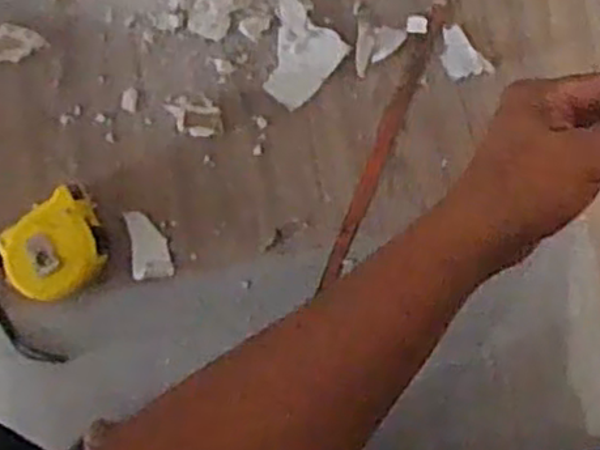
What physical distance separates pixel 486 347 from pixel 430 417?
2.78 inches

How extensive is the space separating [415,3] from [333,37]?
0.241 ft

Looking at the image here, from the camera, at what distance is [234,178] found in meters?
0.721

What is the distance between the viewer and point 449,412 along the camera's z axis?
0.683m

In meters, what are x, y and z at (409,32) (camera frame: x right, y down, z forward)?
(0.092, -0.162, 0.687)

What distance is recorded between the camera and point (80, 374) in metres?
0.762

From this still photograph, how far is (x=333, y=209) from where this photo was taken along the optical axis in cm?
71.3

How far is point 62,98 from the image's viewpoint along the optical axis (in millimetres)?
757

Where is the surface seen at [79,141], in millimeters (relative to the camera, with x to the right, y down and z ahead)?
(-190, -76, 756)

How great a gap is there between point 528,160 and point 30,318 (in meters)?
0.489

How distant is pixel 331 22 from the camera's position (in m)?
0.698

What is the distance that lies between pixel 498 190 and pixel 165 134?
38.2 cm

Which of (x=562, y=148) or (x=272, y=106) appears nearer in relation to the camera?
(x=562, y=148)

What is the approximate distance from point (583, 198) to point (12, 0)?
553mm

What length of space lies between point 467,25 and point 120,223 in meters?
0.335

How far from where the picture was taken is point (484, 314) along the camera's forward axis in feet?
2.226

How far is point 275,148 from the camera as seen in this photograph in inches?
28.12

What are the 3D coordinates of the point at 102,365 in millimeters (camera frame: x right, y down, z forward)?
(-164, 115, 757)

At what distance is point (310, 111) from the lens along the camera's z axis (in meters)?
0.705

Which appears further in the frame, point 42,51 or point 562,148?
point 42,51

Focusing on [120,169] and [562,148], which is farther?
[120,169]
